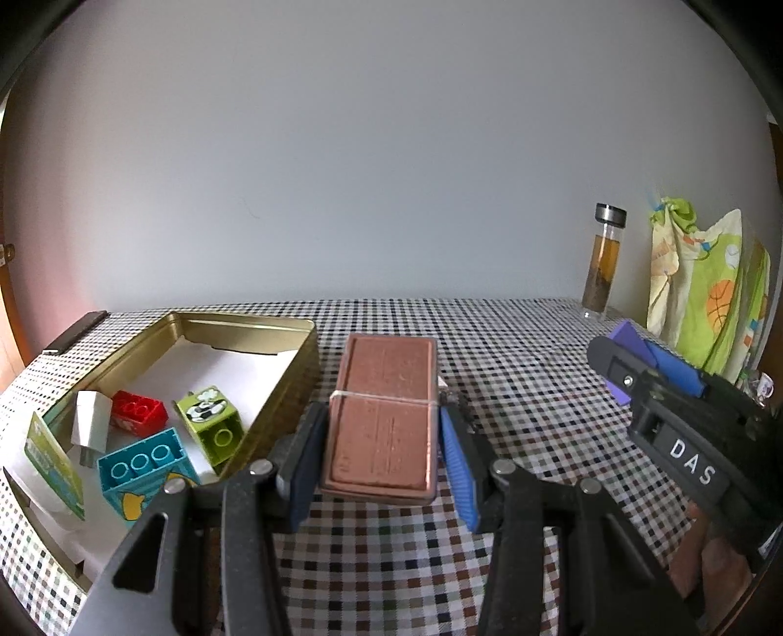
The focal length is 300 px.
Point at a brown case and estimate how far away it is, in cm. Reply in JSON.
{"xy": [381, 442], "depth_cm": 10.3}
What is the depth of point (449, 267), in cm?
47.9
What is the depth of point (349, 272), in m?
0.47
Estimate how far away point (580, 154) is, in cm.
39.8
